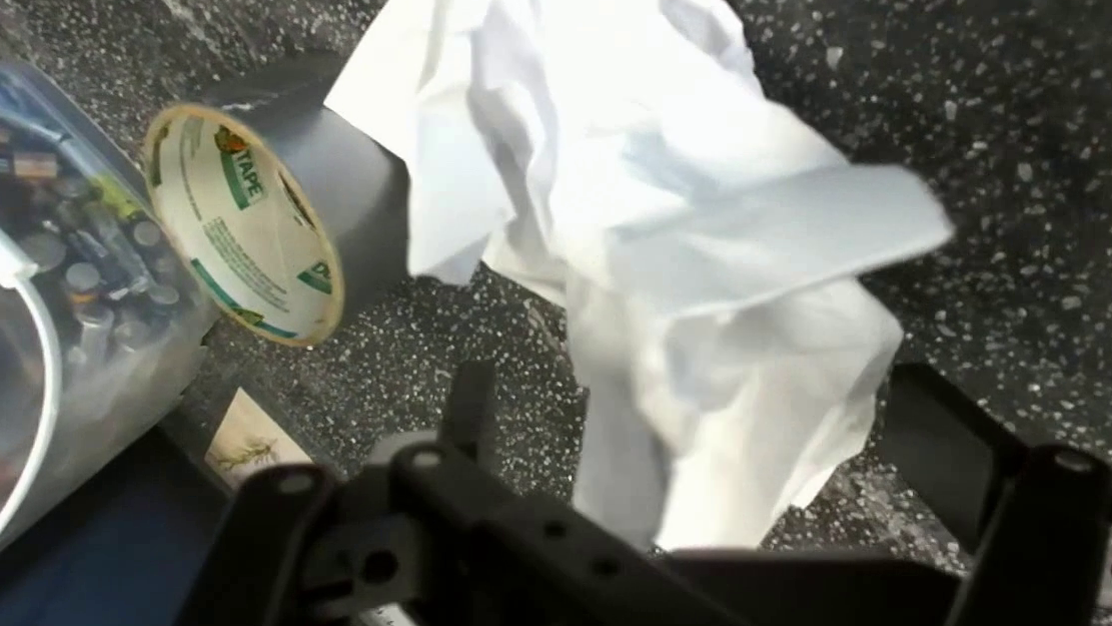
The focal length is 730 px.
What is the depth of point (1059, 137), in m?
0.14
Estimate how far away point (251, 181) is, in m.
0.28
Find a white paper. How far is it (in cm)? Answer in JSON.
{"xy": [547, 77], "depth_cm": 15.7}
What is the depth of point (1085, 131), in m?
0.14
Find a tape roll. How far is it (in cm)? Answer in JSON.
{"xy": [245, 227], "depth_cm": 27.8}
